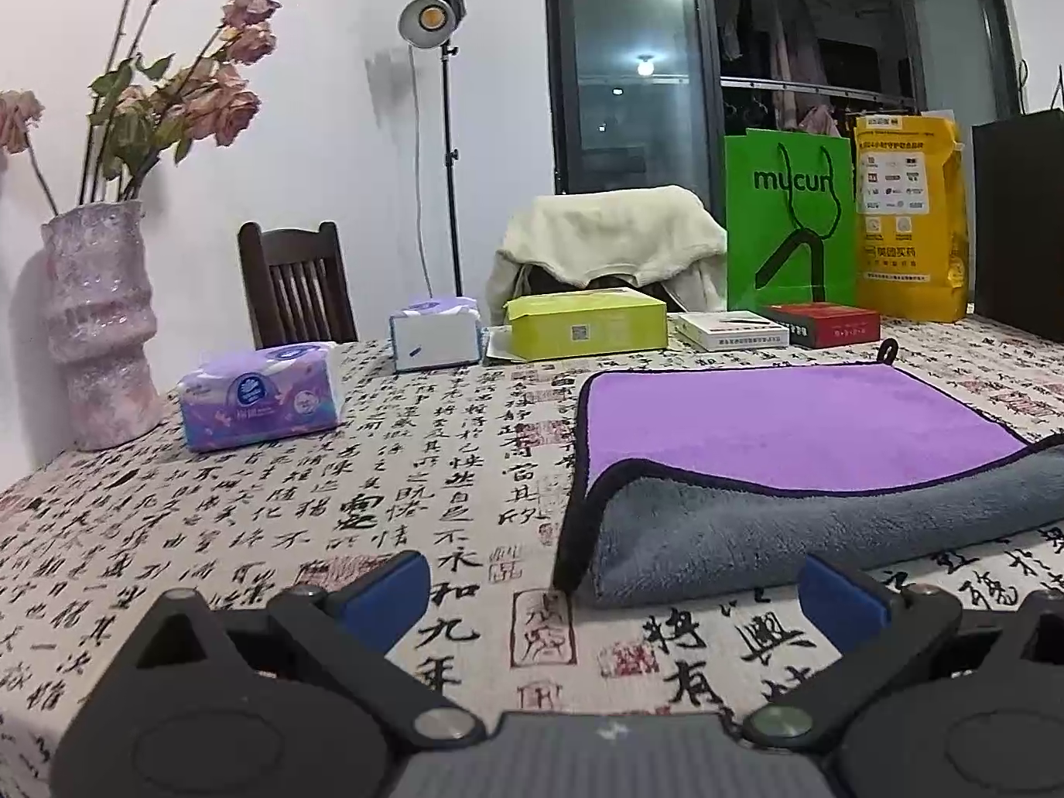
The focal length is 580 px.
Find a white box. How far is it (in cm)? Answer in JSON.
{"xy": [436, 331], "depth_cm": 60.0}
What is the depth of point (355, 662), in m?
0.070
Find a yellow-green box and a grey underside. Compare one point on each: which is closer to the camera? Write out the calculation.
Yellow-green box: at (565, 324), depth ≈ 61.1 cm
Grey underside: at (672, 541), depth ≈ 21.3 cm
Depths: 21.3 < 61.1
Closer: grey underside
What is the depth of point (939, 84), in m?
2.127
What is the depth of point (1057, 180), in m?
0.564
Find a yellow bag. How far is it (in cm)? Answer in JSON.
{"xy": [909, 160], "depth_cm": 70.4}
